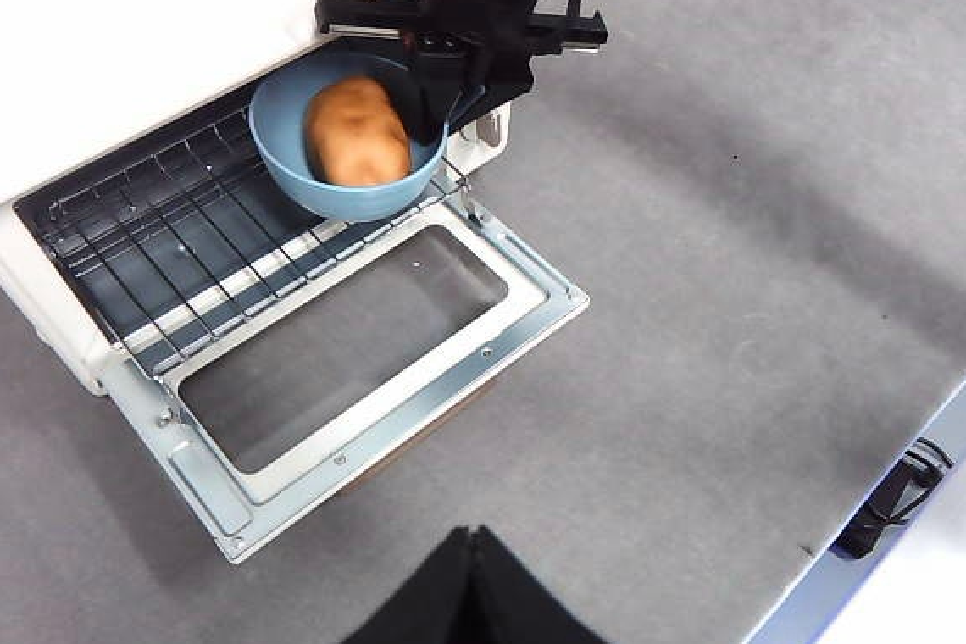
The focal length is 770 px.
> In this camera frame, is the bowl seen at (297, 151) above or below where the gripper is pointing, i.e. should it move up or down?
Up.
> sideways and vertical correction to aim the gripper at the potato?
Left by 6.7cm, up by 5.9cm.
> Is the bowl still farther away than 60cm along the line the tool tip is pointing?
No.
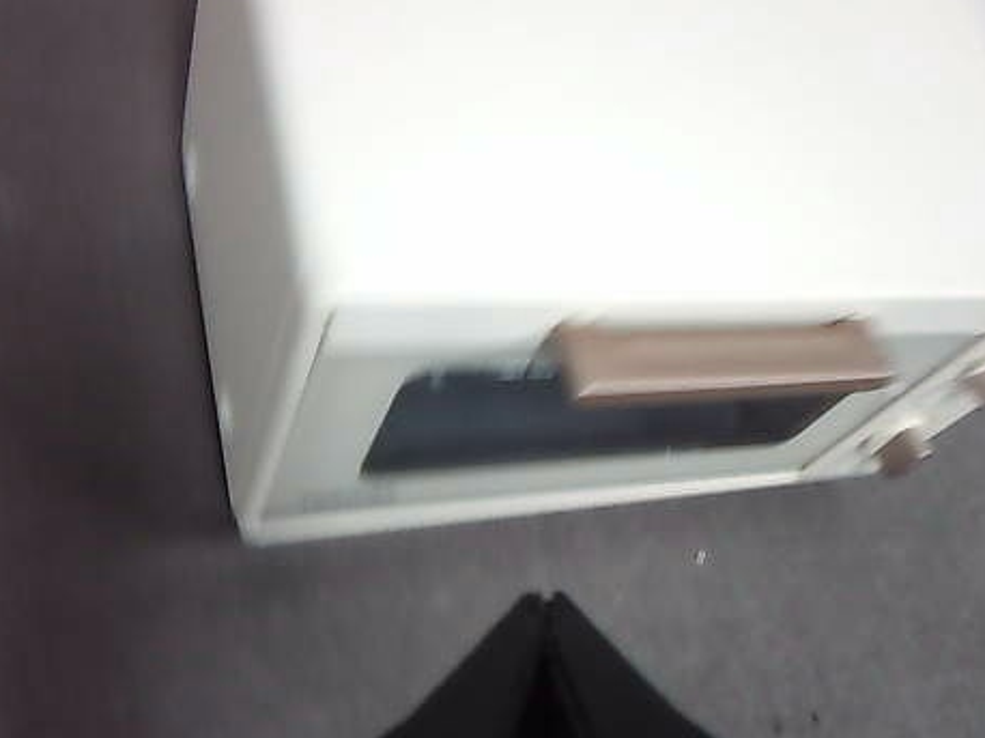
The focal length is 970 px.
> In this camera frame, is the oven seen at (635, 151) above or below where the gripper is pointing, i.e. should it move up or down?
Up.
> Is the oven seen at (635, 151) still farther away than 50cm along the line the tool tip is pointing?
No.
